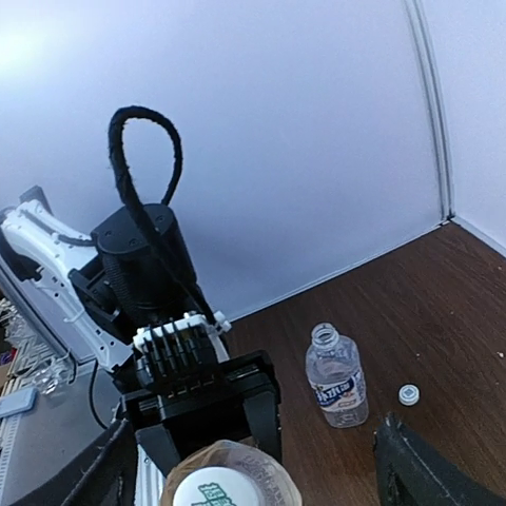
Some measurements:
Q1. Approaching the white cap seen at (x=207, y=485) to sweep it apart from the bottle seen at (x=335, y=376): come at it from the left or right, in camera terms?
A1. right

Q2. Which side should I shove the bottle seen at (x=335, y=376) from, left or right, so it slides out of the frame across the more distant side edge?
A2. right

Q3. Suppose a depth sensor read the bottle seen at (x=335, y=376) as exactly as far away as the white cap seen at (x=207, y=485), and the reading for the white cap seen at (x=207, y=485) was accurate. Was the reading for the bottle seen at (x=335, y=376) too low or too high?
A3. too low

